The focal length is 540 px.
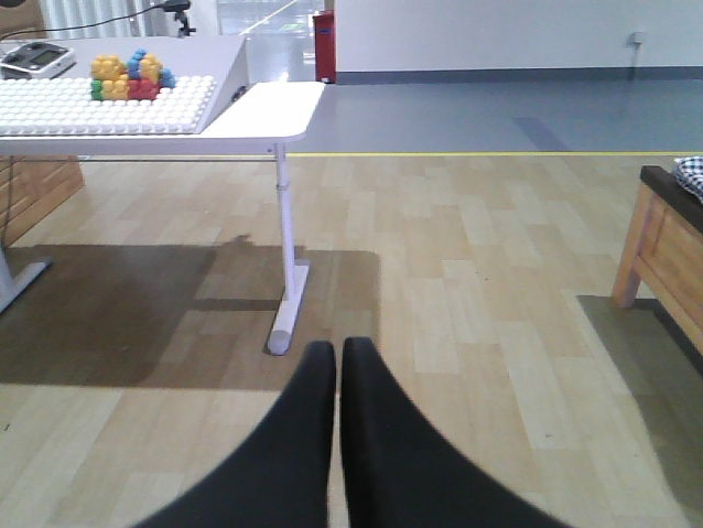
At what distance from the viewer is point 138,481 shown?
118.4cm

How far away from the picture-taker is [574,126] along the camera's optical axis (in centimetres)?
350.4

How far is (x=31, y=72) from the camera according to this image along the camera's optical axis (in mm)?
1372

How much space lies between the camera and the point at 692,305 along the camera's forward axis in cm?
138.1

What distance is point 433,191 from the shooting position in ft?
8.480

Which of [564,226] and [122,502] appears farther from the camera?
[564,226]

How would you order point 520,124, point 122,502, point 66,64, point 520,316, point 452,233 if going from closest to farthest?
point 122,502 → point 66,64 → point 520,316 → point 452,233 → point 520,124

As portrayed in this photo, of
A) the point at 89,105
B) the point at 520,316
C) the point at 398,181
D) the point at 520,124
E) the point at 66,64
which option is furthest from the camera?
the point at 520,124

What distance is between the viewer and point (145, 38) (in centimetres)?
148.3

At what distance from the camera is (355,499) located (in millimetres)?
82

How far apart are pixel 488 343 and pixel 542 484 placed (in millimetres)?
468

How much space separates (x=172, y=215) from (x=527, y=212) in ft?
5.077

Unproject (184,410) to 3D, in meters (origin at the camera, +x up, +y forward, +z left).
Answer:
(-0.361, 1.352, 0.411)

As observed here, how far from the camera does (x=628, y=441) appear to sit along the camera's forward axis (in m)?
1.264

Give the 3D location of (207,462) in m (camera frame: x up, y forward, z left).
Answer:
(-0.437, 1.220, 0.317)

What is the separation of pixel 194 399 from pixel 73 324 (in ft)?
1.858

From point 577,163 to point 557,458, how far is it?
205.2 cm

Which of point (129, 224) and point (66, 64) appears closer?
point (66, 64)

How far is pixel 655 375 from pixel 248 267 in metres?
1.301

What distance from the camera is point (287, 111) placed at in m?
1.351

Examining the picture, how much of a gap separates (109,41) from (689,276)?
1658 millimetres

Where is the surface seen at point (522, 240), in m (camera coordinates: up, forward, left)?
(0.090, 2.124, -0.662)
